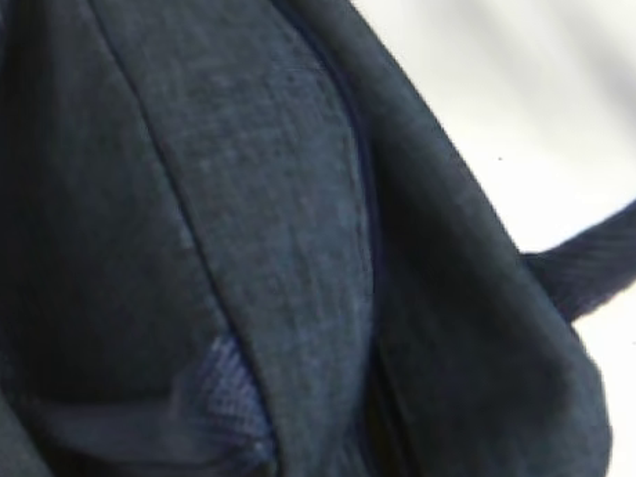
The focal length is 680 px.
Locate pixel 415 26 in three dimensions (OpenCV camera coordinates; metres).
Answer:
(0.069, -0.150, 0.482)

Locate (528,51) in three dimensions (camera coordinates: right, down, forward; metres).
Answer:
(0.159, -0.141, 0.522)

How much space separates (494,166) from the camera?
45.1cm

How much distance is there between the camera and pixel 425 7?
496 millimetres

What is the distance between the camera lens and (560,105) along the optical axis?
0.507m

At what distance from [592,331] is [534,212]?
0.079 meters

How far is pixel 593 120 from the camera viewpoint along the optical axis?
516 mm

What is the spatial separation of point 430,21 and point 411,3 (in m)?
0.019

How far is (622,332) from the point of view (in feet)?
1.423

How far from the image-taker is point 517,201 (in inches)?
17.55

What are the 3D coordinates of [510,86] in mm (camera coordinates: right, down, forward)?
(138, -109, 495)

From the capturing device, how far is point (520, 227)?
0.436 metres

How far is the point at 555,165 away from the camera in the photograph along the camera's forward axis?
476 mm

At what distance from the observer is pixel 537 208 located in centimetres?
45.0
